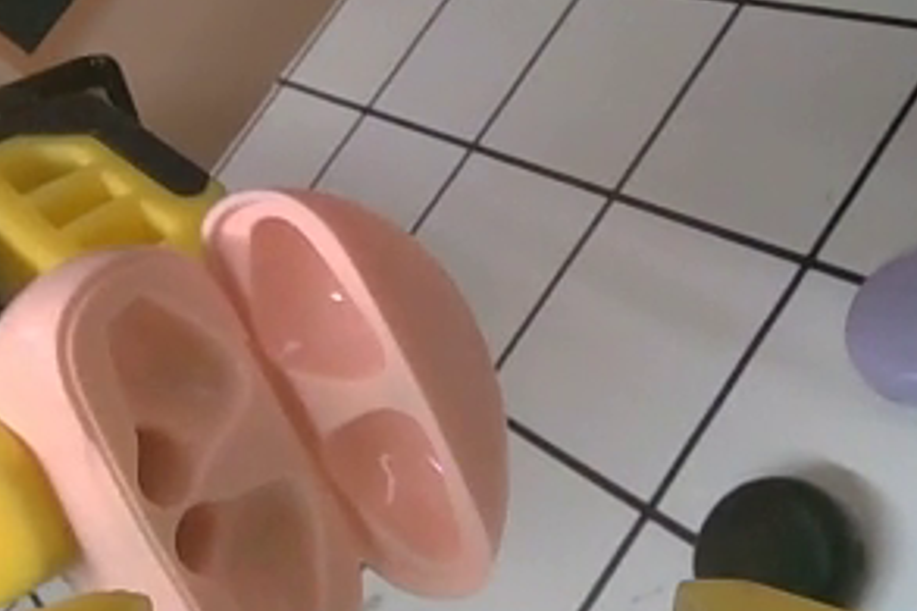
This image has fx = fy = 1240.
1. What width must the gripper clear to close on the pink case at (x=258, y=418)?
4.4 centimetres
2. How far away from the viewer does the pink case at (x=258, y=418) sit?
12.2 centimetres
